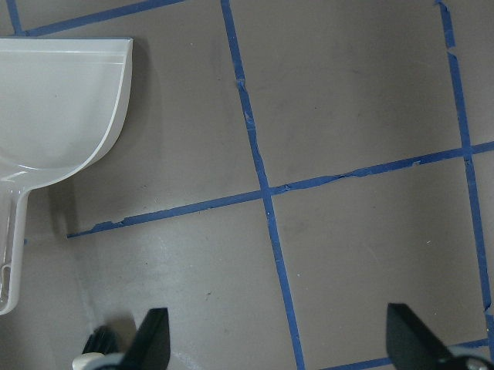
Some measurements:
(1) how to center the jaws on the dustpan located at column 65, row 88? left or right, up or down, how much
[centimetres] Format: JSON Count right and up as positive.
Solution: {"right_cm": -22.7, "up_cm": 14.2}
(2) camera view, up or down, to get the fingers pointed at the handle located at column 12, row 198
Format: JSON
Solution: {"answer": "up"}
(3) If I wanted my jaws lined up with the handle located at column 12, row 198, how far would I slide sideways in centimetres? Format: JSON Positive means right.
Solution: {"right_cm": -26.3}
